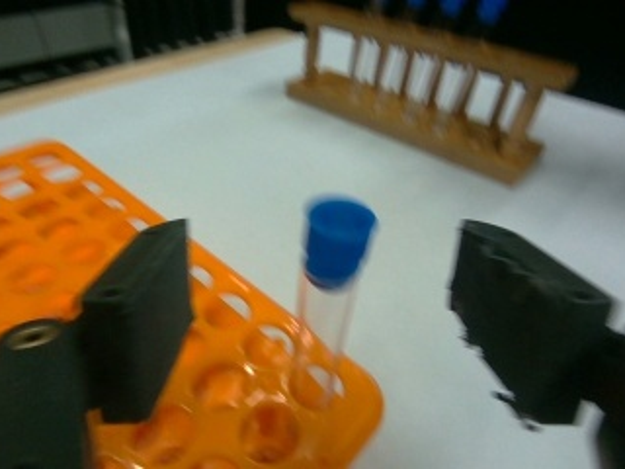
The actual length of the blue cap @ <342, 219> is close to 0.8 in.
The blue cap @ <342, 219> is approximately 0.5 in in width.
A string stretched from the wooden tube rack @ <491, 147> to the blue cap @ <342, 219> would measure 12.1 in.
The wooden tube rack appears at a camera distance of 13.9 in.
